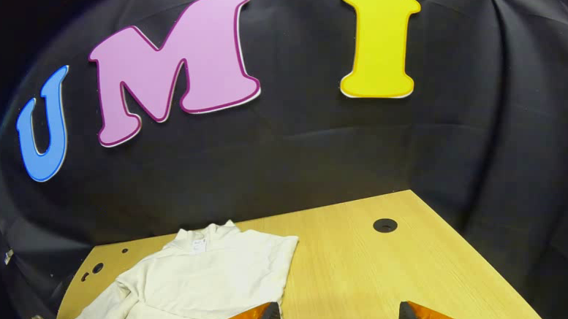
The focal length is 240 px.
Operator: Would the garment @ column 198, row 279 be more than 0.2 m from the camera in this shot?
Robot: yes
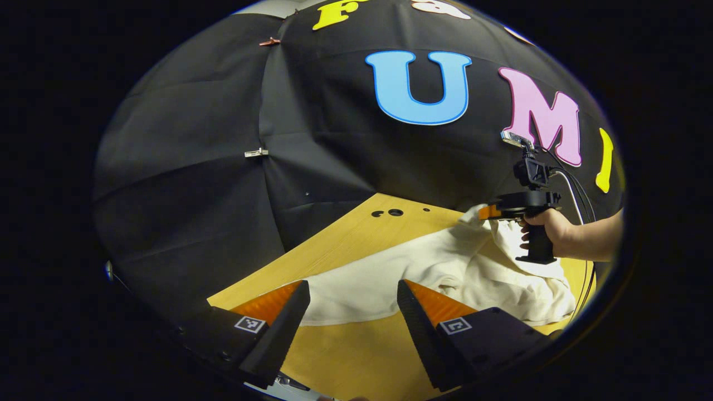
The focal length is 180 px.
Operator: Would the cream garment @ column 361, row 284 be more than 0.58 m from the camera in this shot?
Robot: no
